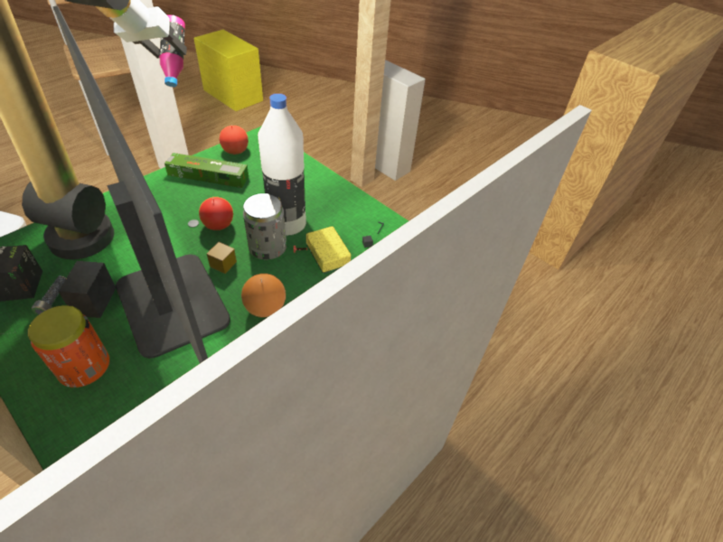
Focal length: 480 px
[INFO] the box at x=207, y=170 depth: 119cm
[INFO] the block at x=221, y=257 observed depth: 99cm
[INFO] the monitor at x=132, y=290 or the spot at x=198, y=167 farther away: the spot at x=198, y=167
